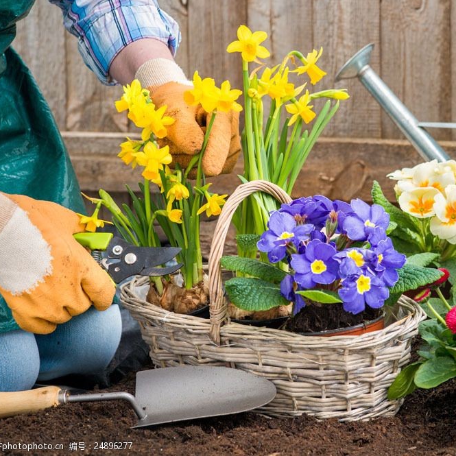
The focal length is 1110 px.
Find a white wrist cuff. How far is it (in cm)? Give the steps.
Location: (160, 73)
Edges: (136, 73), (183, 72)
Size in pixels = sqrt((183 - 136)^2 + (73 - 72)^2) = 47 px
Actual size: about 6.5 cm
Distance = focal length * actual size / size in pixels = 1110 * 6.5 / 47 = 153.5 cm
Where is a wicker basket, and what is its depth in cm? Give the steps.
Location: (284, 352)
Edges: (123, 292), (391, 380)
Size in pixels = sqrt((391 - 123)^2 + (380 - 292)^2) = 282 px
Actual size: about 33.9 cm
Distance = focal length * actual size / size in pixels = 1110 * 33.9 / 282 = 133.4 cm
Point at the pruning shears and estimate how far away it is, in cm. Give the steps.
Location: (127, 256)
Edges: (74, 237), (178, 269)
Size in pixels = sqrt((178 - 74)^2 + (269 - 237)^2) = 109 px
Actual size: about 13.4 cm
Distance = focal length * actual size / size in pixels = 1110 * 13.4 / 109 = 136.5 cm
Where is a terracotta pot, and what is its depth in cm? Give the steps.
Location: (351, 330)
Edges: (301, 334), (384, 324)
Size in pixels = sqrt((384 - 301)^2 + (334 - 324)^2) = 84 px
Actual size: about 10.1 cm
Distance = focal length * actual size / size in pixels = 1110 * 10.1 / 84 = 133.5 cm
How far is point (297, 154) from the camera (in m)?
1.471
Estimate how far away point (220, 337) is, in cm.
133.5
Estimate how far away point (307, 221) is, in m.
1.352
